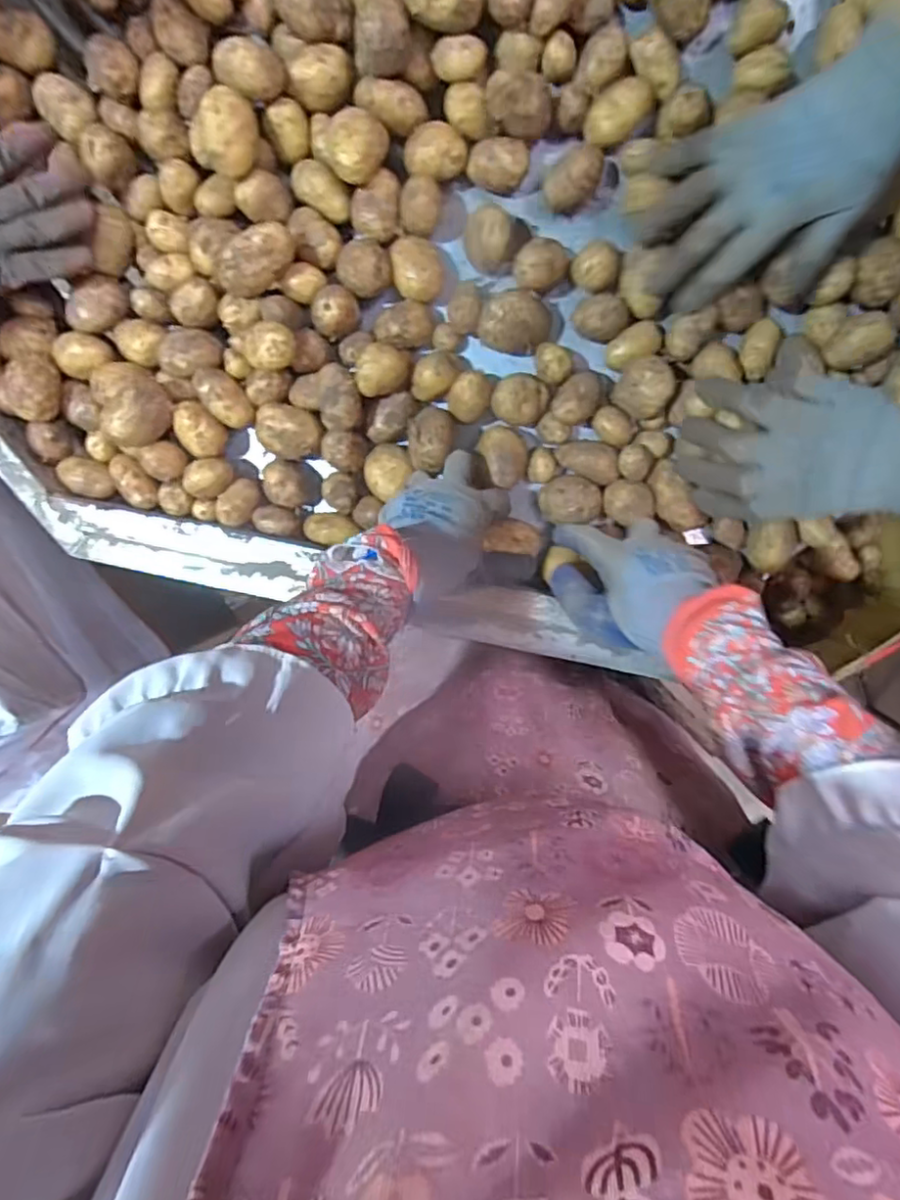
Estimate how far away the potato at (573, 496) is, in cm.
53.5
